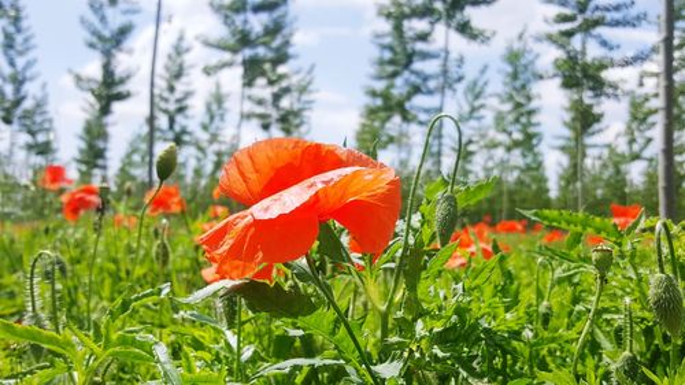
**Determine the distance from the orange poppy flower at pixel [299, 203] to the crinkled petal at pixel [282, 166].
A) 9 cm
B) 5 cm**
B

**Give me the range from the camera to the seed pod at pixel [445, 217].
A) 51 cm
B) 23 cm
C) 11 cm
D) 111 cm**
A

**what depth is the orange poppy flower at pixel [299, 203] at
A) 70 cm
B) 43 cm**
B

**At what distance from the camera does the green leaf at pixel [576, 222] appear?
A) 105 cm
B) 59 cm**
B

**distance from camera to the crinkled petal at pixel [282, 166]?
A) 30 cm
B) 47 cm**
B

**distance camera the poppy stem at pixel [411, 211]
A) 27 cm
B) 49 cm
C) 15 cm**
B

